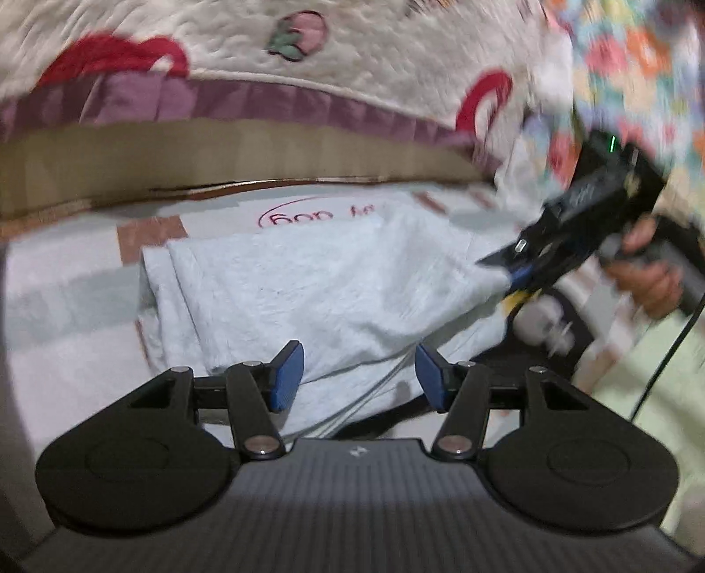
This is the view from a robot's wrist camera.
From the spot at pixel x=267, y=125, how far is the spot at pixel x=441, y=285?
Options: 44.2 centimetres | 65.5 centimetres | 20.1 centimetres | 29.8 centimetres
29.8 centimetres
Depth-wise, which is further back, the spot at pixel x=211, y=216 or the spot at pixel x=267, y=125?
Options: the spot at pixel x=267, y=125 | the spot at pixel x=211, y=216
the spot at pixel x=267, y=125
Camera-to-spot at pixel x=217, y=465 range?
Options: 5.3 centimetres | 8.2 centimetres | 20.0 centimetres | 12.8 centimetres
5.3 centimetres
